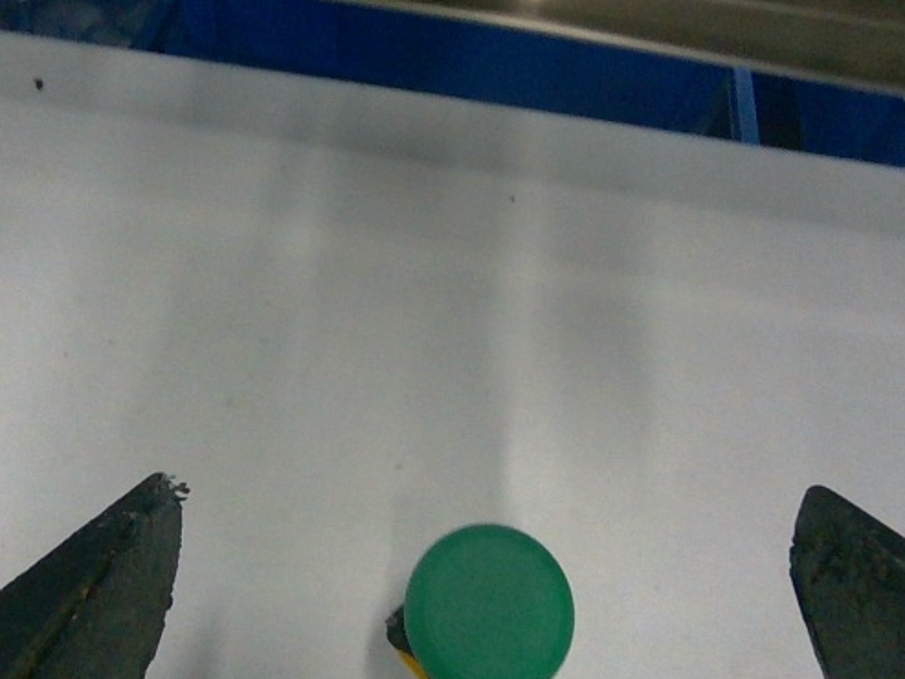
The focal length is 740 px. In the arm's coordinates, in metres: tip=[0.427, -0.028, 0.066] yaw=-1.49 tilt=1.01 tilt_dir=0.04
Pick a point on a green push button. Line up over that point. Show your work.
Green push button: at (489, 612)
Going straight down, the gripper lands at: (436, 576)
Offset right in the picture ≈ 0.012 m
Offset up in the picture ≈ -0.007 m
Picture right, in the arm's axes = (cos(yaw), sin(yaw)) = (cos(-1.49), sin(-1.49)) = (0.081, -0.997)
Picture up, in the arm's axes = (-sin(yaw), cos(yaw)) = (0.997, 0.081)
Move = offset right × picture right + offset up × picture up = 0.012 × (0.081, -0.997) + (-0.007) × (0.997, 0.081) = (-0.006, -0.013) m
New position = tip + move = (0.427, -0.028) + (-0.006, -0.013) = (0.421, -0.041) m
Distance to move = √((-0.006)² + (-0.013)²) = 0.014 m
Lined up to begin with (within 0.02 m)? 0.014 < 0.02, so yes
